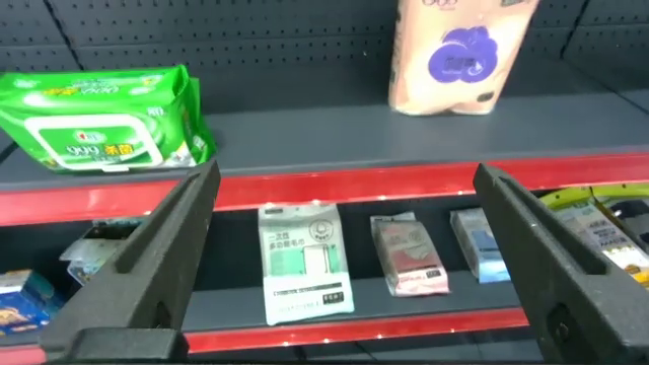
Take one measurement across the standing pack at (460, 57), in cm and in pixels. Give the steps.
True size ≈ 15.0 cm
Endpoints: (392, 57), (515, 57)
Size in the image = 515 − 392 = 123 px
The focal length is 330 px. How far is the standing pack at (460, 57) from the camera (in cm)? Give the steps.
Depth = focal length × true size ÷ size in the image = 330 × 15.0 ÷ 123 = 40.2 cm
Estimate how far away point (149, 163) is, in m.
0.39
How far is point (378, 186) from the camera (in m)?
0.39
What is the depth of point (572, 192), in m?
0.82
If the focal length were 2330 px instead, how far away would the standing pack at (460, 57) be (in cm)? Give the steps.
Depth = focal length × true size ÷ size in the image = 2330 × 15.0 ÷ 123 = 284.1 cm
